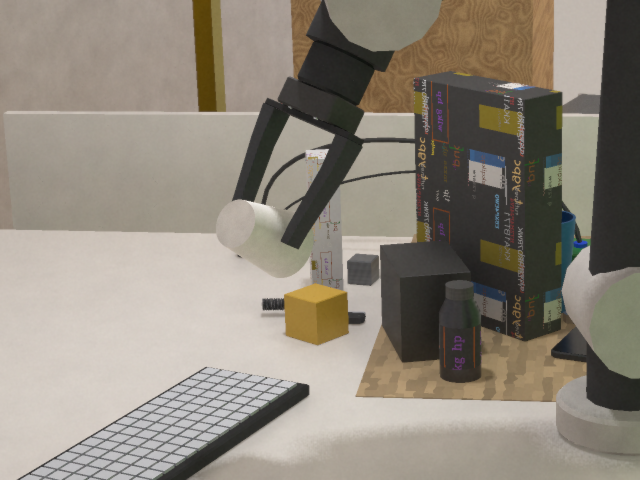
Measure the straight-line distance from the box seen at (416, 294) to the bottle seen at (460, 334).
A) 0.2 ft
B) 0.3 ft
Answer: B) 0.3 ft
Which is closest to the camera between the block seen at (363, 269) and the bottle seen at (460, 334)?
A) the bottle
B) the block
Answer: A) the bottle
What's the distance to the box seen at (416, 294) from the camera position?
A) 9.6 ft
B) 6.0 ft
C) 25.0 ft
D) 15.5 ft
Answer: B) 6.0 ft
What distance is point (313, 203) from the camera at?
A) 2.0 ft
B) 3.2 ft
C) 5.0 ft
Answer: C) 5.0 ft
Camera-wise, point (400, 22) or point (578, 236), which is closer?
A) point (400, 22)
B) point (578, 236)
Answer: A) point (400, 22)
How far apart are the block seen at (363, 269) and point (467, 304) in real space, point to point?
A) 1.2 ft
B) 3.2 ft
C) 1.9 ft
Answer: A) 1.2 ft
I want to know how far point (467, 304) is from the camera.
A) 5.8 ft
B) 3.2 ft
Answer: A) 5.8 ft
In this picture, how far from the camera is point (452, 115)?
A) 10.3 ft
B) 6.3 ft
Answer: B) 6.3 ft
